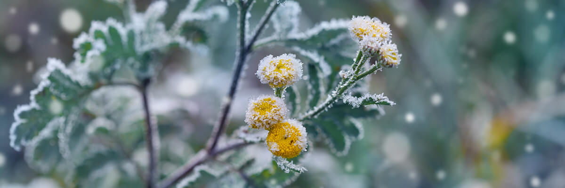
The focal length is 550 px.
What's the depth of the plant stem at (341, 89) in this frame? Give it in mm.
127 mm.
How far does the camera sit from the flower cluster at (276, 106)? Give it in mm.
129 mm.
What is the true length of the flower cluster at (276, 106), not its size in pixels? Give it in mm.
23 mm.
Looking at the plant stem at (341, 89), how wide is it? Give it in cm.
0.2 cm.
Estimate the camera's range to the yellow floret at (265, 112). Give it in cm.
12.8 cm.
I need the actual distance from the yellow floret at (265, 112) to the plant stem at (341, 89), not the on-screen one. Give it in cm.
1.8 cm.
